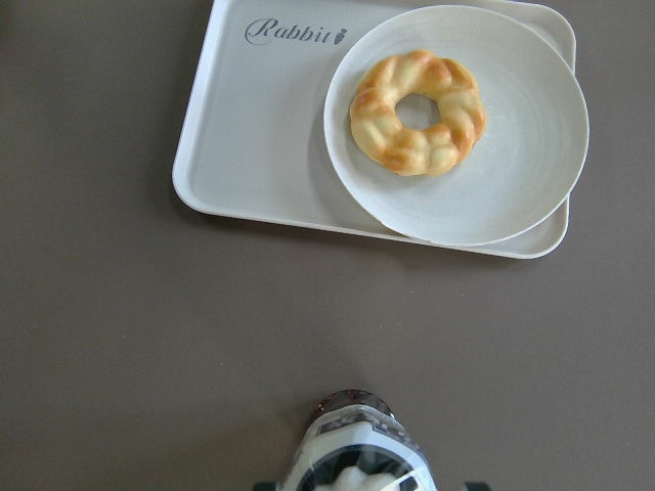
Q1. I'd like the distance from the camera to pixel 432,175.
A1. 36.2cm.

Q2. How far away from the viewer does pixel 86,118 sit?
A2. 39.9cm.

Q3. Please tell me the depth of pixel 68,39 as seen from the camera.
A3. 41.7cm.

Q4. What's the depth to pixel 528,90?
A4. 38.4cm.

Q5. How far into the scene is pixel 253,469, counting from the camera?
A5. 33.6cm.

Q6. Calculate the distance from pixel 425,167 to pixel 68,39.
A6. 33.3cm.

